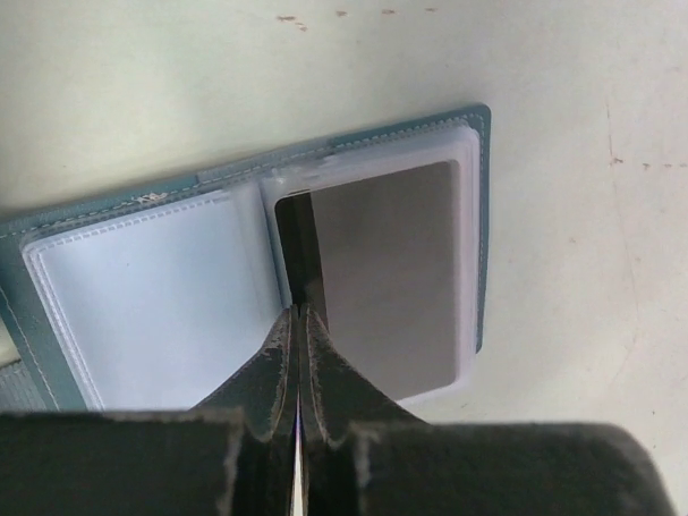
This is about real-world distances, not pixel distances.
how far apart the spot at pixel (495,110) and the spot at pixel (167,197)
Answer:
Measured in 3D, the distance from the spot at pixel (495,110) to the spot at pixel (167,197) is 0.116 m.
I want to know how far the spot at pixel (559,218) is from the camera.
Answer:
In this image, the depth of the spot at pixel (559,218) is roughly 0.212 m.
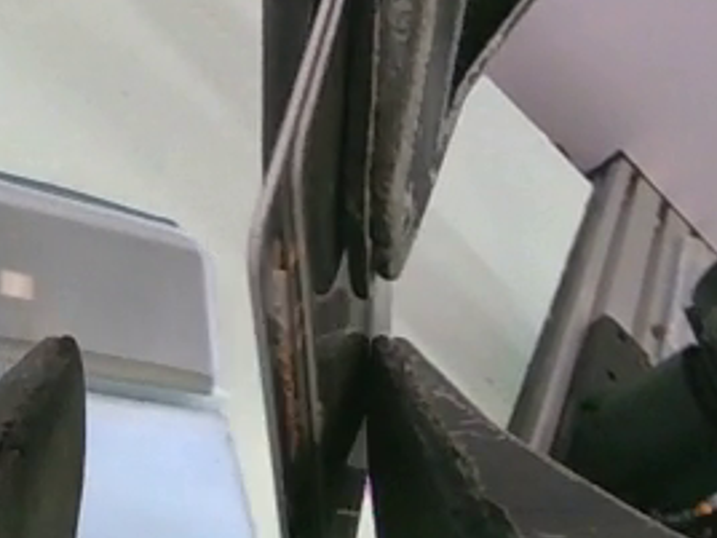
how far apart the spot at pixel (153,480) and the spot at pixel (49,199)
Answer:
Measured in 3D, the distance from the spot at pixel (153,480) to the spot at pixel (49,199) is 0.100 m.
I want to know how far the spot at pixel (662,97) is from the camera.
Answer:
In this image, the depth of the spot at pixel (662,97) is roughly 0.799 m.
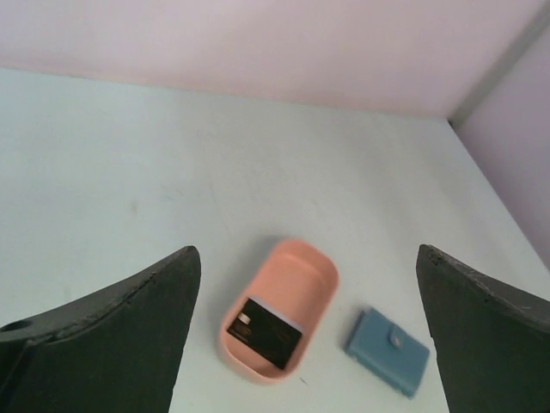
how far apart the spot at pixel (333,168) and the spot at pixel (286,302)
Answer:
Measured in 3D, the distance from the spot at pixel (333,168) to the spot at pixel (286,302) is 0.286 m.
I want to know how far the spot at pixel (318,164) is from the camera.
Answer:
In this image, the depth of the spot at pixel (318,164) is roughly 0.672 m.
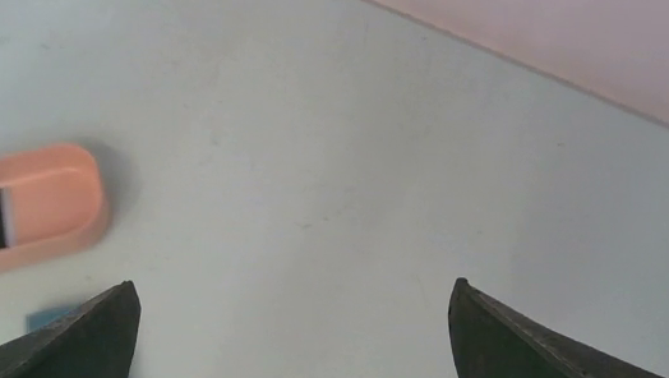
how far apart the spot at pixel (386,257) and the spot at pixel (410,102)
Answer:
Measured in 3D, the distance from the spot at pixel (386,257) to the spot at pixel (410,102) is 0.190 m.
I want to know how far the spot at pixel (410,102) is from the camera.
Answer:
In this image, the depth of the spot at pixel (410,102) is roughly 0.629 m.
